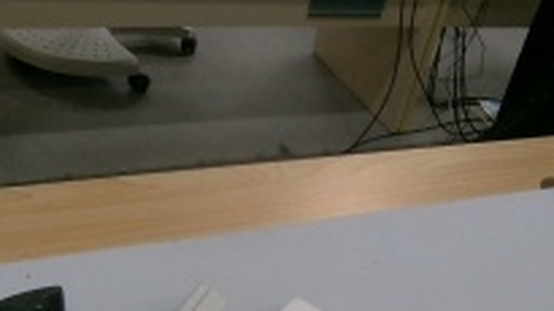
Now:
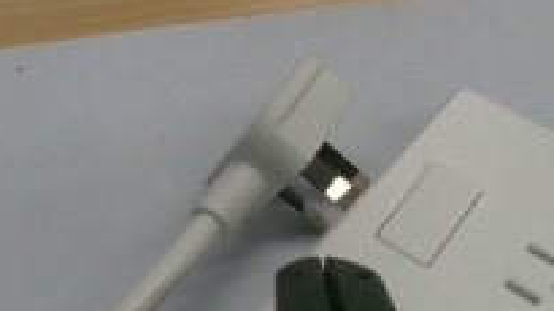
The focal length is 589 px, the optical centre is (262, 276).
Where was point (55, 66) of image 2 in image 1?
[50, 274]
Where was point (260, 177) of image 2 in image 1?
out of view
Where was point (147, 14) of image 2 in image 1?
[109, 231]
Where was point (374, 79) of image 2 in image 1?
[252, 284]
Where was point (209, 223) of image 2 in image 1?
out of view
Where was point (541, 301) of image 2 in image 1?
out of view
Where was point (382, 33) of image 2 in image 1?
[260, 253]
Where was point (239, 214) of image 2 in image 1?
out of view
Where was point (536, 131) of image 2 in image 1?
out of view
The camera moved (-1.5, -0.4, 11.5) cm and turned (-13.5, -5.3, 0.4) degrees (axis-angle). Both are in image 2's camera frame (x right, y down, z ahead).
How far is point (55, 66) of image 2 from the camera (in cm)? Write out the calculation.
In image 1: (50, 274)
Lens distortion: small
Corrected for the turn = (50, 274) rotated by (13.5, 5.3, -0.4) degrees = (104, 136)
Parallax in y = 136 - 66 = 70 px
Pixels from centre = 136 - 276 = -140 px
Depth = (focal length * move down - pixels from centre * move ahead) / parallax = (589 * (-0.4) - (-140) * 11.5) / 70 = (-235.6 - (-1610)) / 70 = 1374.4 / 70 = 19.6 cm
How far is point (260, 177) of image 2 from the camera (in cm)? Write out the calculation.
In image 1: out of view, so can't triangulate
Estimated depth ~ 14.2 cm
